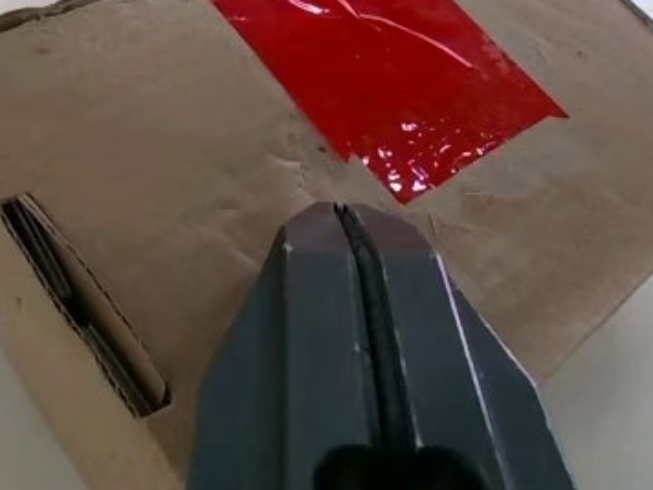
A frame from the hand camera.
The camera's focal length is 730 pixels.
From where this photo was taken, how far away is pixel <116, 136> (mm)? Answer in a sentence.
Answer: The camera sees pixel <116, 136> at a depth of 106 mm.
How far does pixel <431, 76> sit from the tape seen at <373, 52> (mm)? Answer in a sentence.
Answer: The tape seen at <373, 52> and pixel <431, 76> sit about 12 mm from each other.
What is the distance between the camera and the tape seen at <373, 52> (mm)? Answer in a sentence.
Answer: The estimated depth of the tape seen at <373, 52> from the camera is 131 mm.
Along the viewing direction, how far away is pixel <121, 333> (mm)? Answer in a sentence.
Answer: From the look of it, pixel <121, 333> is 92 mm from the camera.
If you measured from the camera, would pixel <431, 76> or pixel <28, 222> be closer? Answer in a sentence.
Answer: In this photo, of pixel <431, 76> and pixel <28, 222>, the one closer to the camera is pixel <28, 222>.
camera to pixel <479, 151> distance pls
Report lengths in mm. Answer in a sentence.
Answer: The depth of pixel <479, 151> is 128 mm.
